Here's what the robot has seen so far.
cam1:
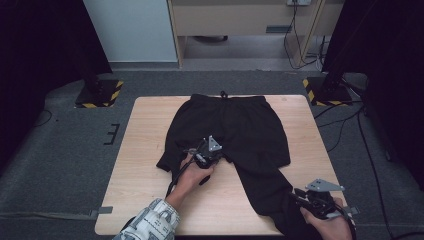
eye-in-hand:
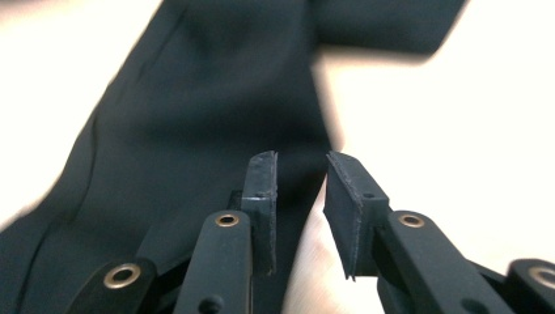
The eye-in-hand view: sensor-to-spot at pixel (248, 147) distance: 7.3 inches
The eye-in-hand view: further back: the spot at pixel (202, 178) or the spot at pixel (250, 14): The spot at pixel (250, 14)
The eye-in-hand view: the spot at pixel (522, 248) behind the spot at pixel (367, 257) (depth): 2.5 inches
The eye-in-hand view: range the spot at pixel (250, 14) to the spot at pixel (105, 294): 8.1 inches
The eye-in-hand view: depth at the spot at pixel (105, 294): 2.1 inches
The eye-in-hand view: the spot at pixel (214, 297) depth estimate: 1.9 inches
